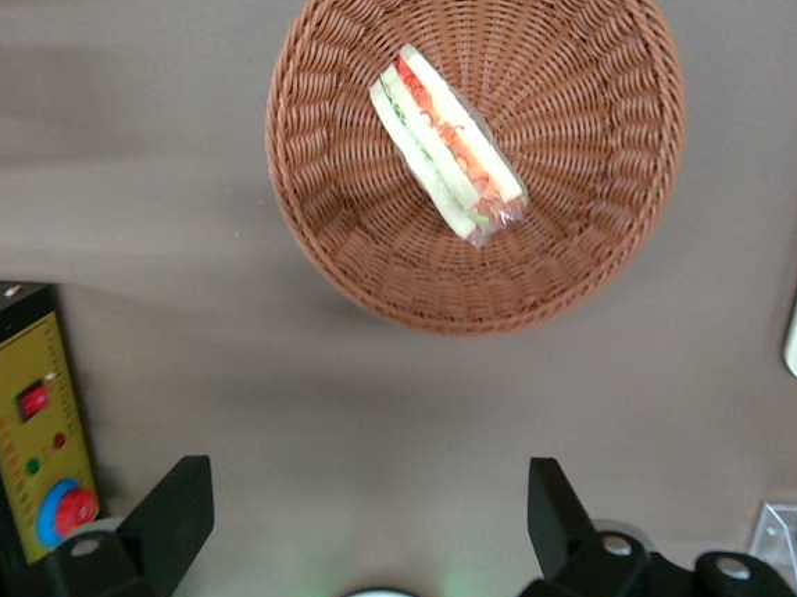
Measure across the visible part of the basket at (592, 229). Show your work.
Real size ≈ 29.2 cm
Edges: (265, 143), (682, 143)
Size in pixels = 682 − 265 = 417 px
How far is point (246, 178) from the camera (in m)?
0.448
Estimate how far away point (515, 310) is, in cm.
43.1
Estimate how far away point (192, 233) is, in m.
0.466
